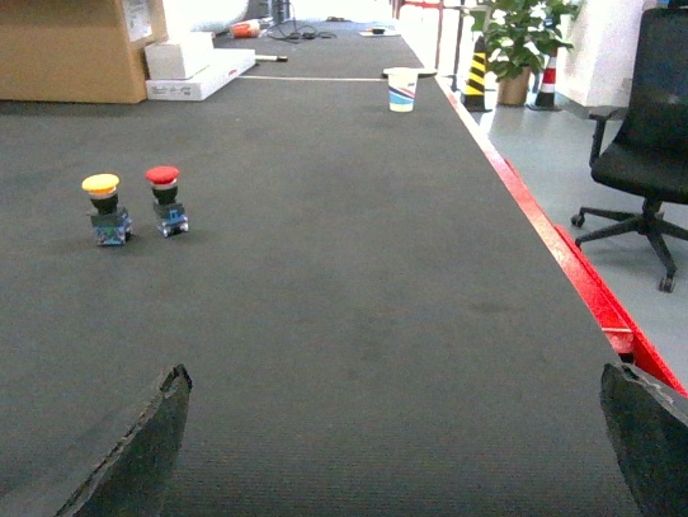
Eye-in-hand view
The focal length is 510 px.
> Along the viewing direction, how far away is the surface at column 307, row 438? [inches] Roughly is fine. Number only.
14
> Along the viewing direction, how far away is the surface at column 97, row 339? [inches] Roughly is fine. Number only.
18
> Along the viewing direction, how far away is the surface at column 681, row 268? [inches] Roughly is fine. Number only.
83
